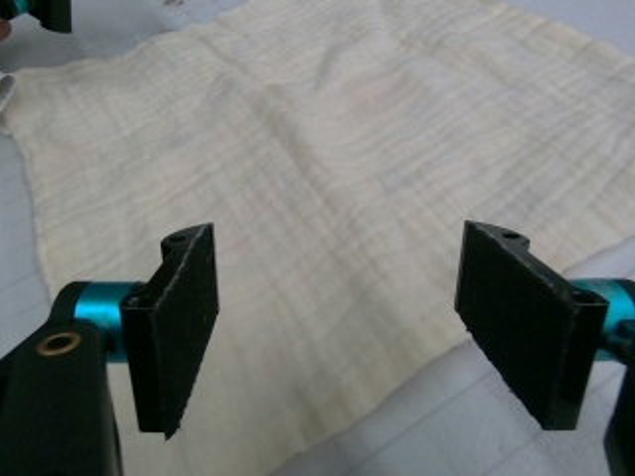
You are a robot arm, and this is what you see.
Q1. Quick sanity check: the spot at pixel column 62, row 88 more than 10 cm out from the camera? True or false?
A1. True

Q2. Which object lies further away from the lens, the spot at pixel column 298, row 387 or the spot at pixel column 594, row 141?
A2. spot at pixel column 594, row 141

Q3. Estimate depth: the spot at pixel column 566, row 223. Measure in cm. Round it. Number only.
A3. 17

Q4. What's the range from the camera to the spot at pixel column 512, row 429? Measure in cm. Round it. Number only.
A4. 12

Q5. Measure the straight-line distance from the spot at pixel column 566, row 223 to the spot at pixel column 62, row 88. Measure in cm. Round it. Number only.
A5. 31

